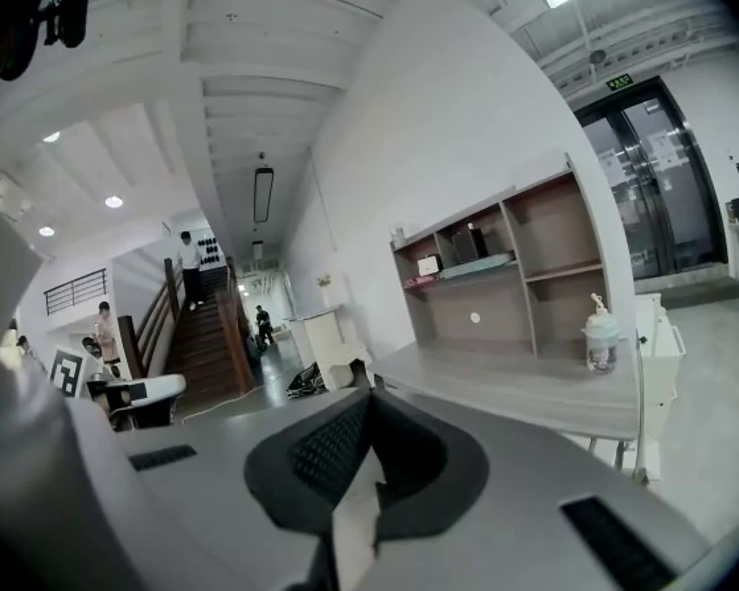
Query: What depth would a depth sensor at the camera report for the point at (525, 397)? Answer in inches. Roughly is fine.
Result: 17 inches
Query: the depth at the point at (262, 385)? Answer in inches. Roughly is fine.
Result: 92 inches
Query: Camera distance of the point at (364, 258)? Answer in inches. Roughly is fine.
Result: 62 inches
